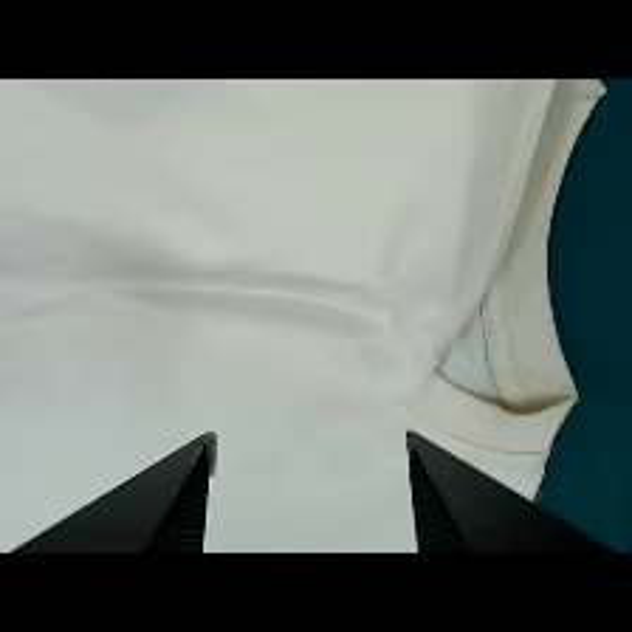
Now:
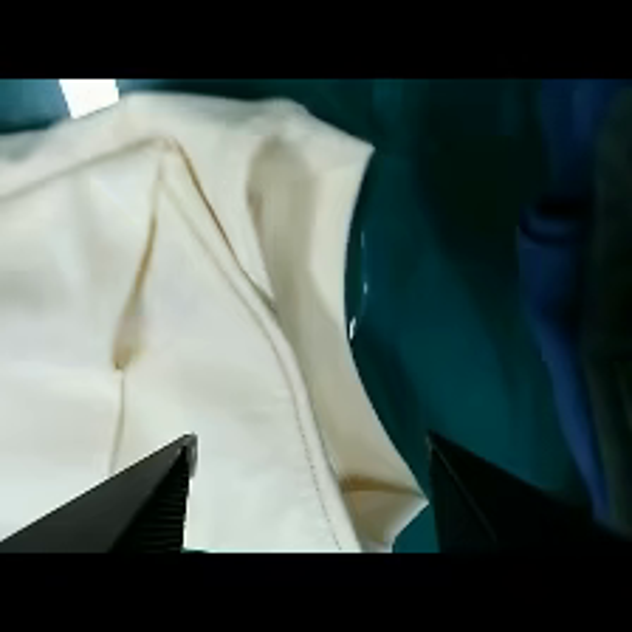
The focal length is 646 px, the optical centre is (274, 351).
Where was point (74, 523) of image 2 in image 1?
on the gripper
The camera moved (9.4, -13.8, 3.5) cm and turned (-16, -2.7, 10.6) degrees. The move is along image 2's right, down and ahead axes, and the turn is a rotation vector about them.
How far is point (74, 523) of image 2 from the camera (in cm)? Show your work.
Same point in image 1: it moves with the camera, so can't triangulate
Estimated depth: about 11.8 cm
